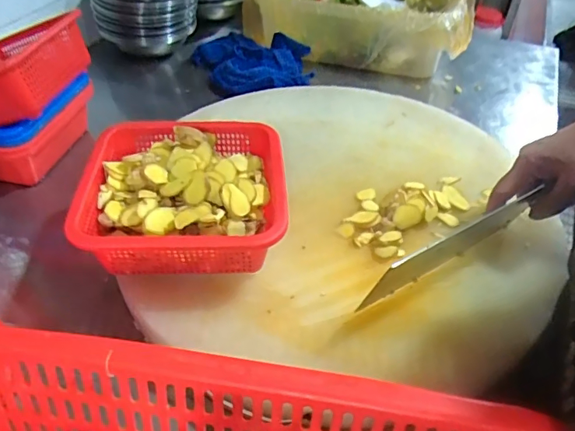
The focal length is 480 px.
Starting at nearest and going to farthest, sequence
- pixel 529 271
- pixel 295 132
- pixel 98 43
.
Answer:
pixel 529 271 → pixel 295 132 → pixel 98 43

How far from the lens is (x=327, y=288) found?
0.44 m

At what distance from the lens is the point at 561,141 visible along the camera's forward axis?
0.43m

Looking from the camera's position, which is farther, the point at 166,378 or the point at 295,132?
the point at 295,132

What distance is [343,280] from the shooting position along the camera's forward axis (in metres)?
0.45

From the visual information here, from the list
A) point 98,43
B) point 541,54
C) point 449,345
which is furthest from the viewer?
point 541,54

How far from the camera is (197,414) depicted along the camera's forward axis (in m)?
0.29

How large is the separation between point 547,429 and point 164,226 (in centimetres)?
30.0

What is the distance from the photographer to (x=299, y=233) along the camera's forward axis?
494 mm

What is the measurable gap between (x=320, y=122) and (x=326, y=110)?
47 millimetres

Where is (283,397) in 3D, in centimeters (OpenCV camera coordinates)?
(-0.2, 10.3, 27.6)

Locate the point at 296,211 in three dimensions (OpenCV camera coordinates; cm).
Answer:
(0.9, -0.5, 51.8)

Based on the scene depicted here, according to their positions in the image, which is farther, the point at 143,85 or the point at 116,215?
the point at 143,85

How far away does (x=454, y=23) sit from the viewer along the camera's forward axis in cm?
78.5

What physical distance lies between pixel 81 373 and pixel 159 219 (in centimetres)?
15.2

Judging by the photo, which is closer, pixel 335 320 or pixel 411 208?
pixel 335 320

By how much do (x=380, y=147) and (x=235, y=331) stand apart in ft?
1.12

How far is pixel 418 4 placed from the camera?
1000 mm

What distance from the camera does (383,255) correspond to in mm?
469

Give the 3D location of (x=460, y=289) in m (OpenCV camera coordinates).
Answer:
(0.157, 0.068, 0.444)

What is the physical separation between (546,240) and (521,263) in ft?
0.12

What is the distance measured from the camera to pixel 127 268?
416 mm

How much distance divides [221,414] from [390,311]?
7.37 inches
